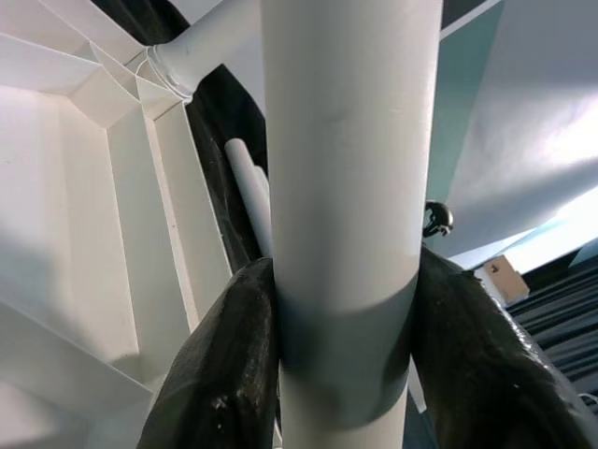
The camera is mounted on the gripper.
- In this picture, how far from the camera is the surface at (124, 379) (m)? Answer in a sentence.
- The surface at (124, 379) sits 0.141 m from the camera.
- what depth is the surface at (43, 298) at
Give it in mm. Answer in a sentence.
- The surface at (43, 298) has a depth from the camera of 155 mm.
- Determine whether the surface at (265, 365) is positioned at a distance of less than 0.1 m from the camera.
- yes
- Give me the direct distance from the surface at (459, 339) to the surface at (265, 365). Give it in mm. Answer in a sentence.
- A straight line from the surface at (459, 339) to the surface at (265, 365) would be 34 mm long.
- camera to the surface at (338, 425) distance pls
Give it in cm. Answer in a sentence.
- From where the picture was taken, the surface at (338, 425) is about 8.3 cm away.
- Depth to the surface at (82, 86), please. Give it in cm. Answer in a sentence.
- The depth of the surface at (82, 86) is 24.0 cm.
